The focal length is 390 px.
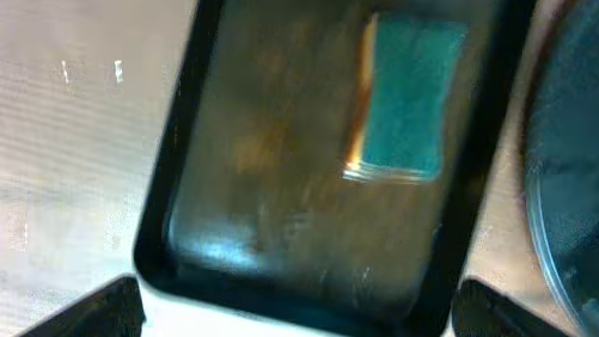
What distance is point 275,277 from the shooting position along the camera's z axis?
0.26 m

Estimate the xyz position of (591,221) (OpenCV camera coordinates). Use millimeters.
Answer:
(203, 37, 269)

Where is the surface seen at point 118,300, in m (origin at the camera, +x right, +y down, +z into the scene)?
(-0.040, 0.029, 0.085)

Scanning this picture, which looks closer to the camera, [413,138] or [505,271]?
[413,138]

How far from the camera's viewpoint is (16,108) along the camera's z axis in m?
0.25

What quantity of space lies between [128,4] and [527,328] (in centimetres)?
26.9

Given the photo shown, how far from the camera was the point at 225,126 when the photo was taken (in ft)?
0.82

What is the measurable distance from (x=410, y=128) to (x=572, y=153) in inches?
4.97

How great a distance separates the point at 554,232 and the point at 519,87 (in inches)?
4.05

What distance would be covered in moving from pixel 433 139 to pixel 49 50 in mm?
249

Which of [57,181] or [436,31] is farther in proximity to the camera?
[57,181]

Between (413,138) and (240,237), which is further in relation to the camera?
(240,237)

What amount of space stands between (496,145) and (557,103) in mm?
64

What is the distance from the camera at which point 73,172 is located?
251 millimetres

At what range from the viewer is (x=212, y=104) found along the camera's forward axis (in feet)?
0.82

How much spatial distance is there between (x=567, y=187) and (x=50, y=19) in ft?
1.19

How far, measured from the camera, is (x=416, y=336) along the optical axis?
244 mm

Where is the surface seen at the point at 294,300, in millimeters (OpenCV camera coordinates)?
(-3, 88, 260)

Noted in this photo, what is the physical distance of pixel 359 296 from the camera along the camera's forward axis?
0.26 meters

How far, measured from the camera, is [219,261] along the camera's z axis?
0.842 feet

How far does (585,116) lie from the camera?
264 mm
